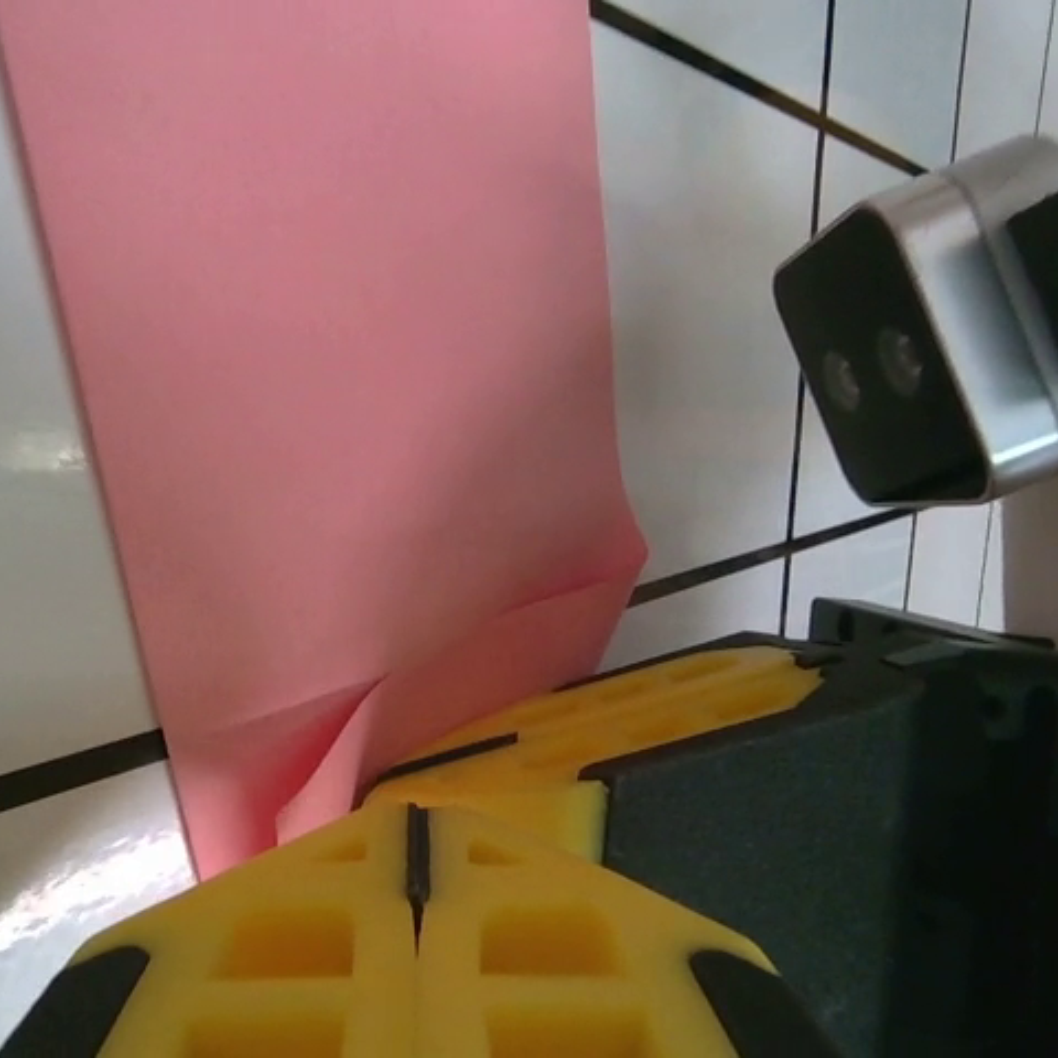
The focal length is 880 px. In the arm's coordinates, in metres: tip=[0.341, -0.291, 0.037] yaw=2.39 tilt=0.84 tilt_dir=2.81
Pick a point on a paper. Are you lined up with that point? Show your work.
Paper: pixel (344, 375)
Where the gripper would land, going straight down: (270, 778)
Error right in the picture ~ 0.012 m
Error up in the picture ~ 0.051 m
Picture right, in the arm's axes = (cos(yaw), sin(yaw)) = (cos(2.39), sin(2.39)) = (-0.731, 0.683)
Picture up, in the arm's axes = (-sin(yaw), cos(yaw)) = (-0.683, -0.731)
Move = error right * picture right + error up * picture up = 0.012 * (-0.731, 0.683) + 0.051 * (-0.683, -0.731) = (-0.044, -0.029) m
Goal = tip + move = (0.341, -0.291) + (-0.044, -0.029) = (0.297, -0.320) m
Distance to move = sqrt((-0.044)**2 + (-0.029)**2) = 0.053 m
Lined up (within 0.02 m)? 0.053 >= 0.02, so no
